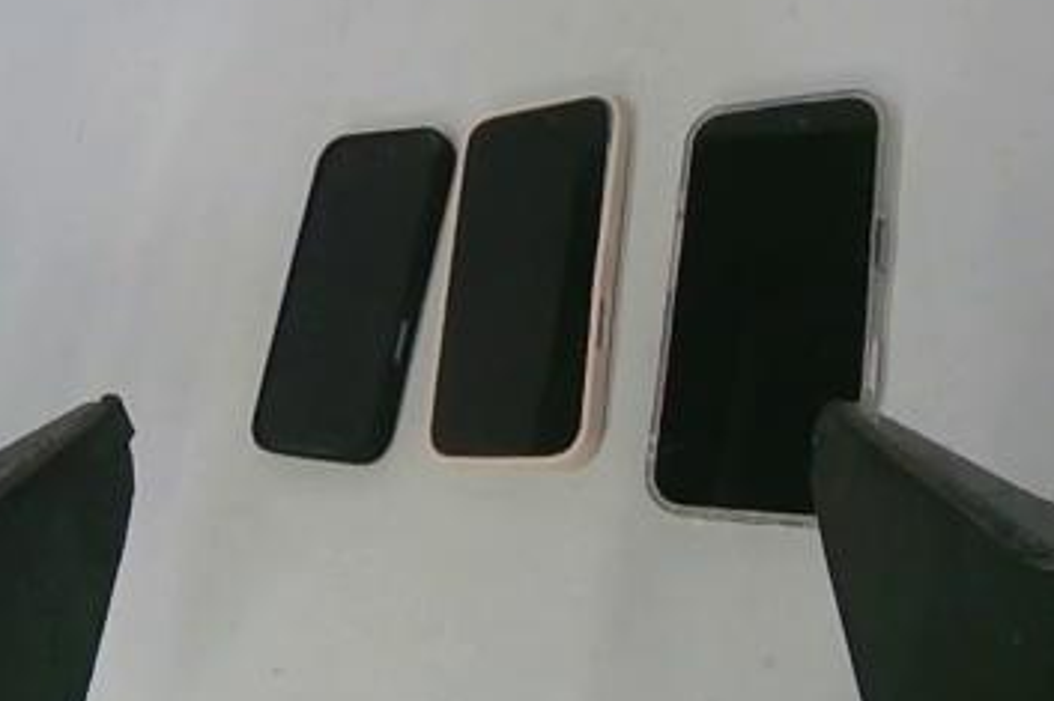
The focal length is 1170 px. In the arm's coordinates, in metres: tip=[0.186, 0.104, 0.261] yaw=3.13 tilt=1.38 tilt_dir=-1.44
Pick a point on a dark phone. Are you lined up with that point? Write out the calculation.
Dark phone: pixel (771, 314)
Where the gripper would land if lowered vertically: (971, 658)
Error right in the image ≈ -0.042 m
Error up in the image ≈ 0.115 m
Image right, in the arm's axes = (cos(yaw), sin(yaw)) = (cos(3.13), sin(3.13)) = (-1.000, 0.012)
Image up, in the arm's axes = (-sin(yaw), cos(yaw)) = (-0.012, -1.000)
Move = error right × image right + error up × image up = -0.042 × (-1.000, 0.012) + 0.115 × (-0.012, -1.000) = (0.041, -0.116) m
Goal = tip + move = (0.186, 0.104) + (0.041, -0.116) = (0.227, -0.012) m
Distance to move = √(0.041² + (-0.116)²) = 0.123 m
Lined up (within 0.02 m)? 0.123 ≥ 0.02, so no
